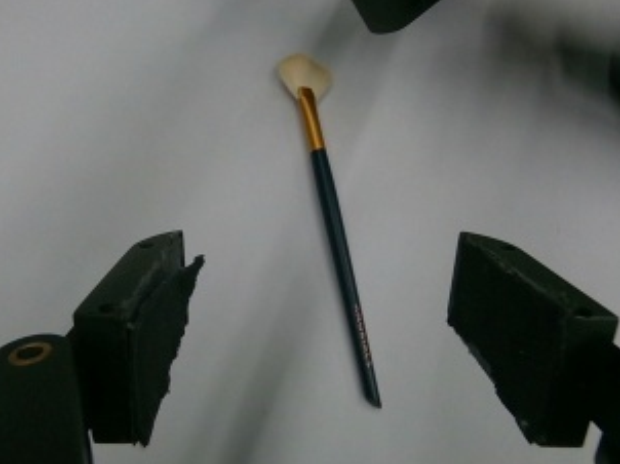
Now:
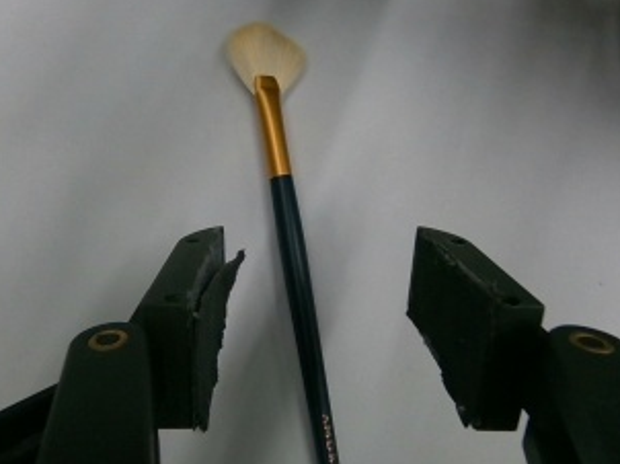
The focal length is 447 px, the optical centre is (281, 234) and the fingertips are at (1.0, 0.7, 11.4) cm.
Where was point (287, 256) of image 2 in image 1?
[330, 227]
